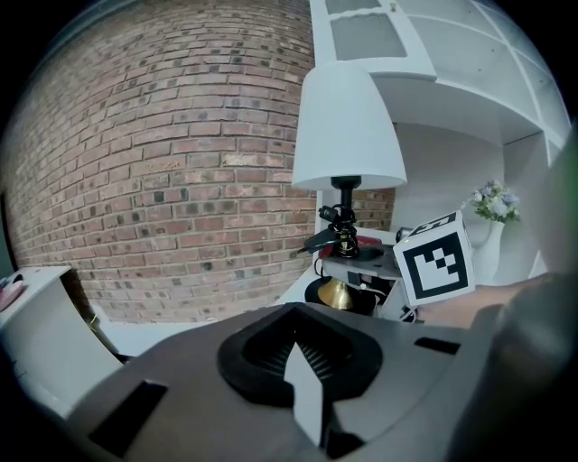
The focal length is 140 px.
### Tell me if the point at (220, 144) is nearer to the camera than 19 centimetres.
no

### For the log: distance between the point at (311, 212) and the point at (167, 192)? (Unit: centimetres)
It comes to 58.0 centimetres.

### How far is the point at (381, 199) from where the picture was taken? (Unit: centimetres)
Looks like 77.6 centimetres.

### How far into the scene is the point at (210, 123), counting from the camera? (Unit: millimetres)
Approximately 362 millimetres.

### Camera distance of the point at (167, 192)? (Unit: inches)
Around 14.7 inches.

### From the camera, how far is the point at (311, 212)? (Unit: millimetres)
About 610 millimetres from the camera.

